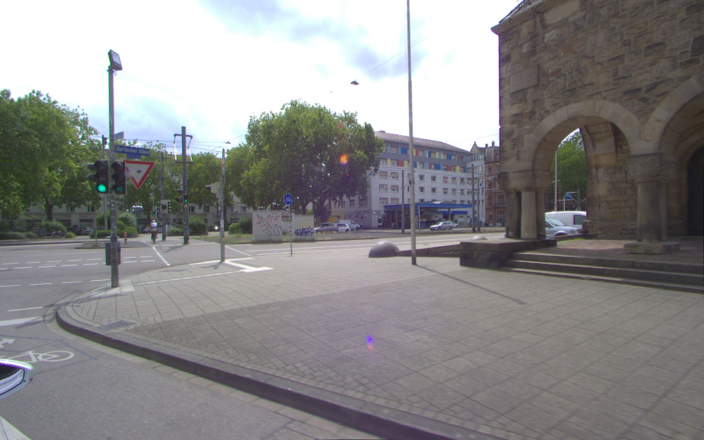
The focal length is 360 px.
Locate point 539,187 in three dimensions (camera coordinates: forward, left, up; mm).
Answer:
(10035, -5205, 1039)

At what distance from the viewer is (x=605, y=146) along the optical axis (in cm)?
1304

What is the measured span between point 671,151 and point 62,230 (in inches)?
2670

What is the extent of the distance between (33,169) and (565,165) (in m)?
91.9

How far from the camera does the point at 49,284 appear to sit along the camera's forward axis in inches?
390

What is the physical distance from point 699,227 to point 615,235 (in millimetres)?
2266

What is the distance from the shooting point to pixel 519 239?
10.2m

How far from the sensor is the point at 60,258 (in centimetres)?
1597

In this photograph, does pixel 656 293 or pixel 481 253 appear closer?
pixel 656 293

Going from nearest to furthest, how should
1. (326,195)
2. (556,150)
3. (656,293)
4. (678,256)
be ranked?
1. (656,293)
2. (678,256)
3. (556,150)
4. (326,195)

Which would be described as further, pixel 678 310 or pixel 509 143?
pixel 509 143

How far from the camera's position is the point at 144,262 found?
14.8m

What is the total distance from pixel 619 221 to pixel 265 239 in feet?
66.5

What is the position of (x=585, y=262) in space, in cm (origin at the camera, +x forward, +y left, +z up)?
(781, -504, -74)

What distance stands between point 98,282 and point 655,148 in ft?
46.9

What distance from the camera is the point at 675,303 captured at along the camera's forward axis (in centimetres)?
546

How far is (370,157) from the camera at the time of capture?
5867 cm

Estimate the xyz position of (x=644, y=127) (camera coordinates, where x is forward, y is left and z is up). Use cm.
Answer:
(781, -633, 208)

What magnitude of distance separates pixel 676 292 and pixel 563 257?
224 cm

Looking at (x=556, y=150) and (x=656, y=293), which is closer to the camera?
(x=656, y=293)

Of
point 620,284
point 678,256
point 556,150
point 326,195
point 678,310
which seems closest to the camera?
point 678,310

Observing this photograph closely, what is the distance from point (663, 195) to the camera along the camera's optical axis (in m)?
8.05

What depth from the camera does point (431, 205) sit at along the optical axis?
2839 inches
